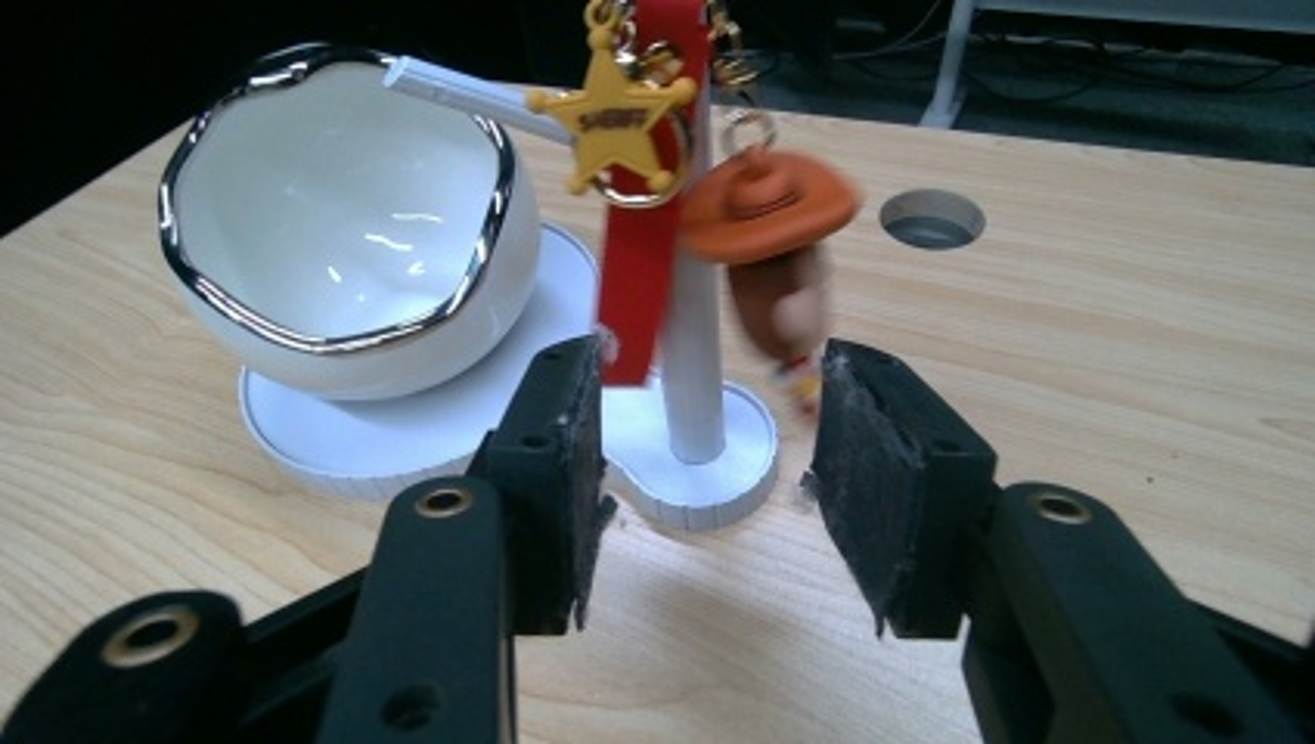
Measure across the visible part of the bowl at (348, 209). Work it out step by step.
True span: about 13.2 cm
Edges: (190, 133), (507, 328)
Apparent span = sqrt((507 - 190)^2 + (328 - 133)^2) = 372 px
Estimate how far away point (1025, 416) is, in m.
0.252
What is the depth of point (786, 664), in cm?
20.5
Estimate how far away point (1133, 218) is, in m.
0.317
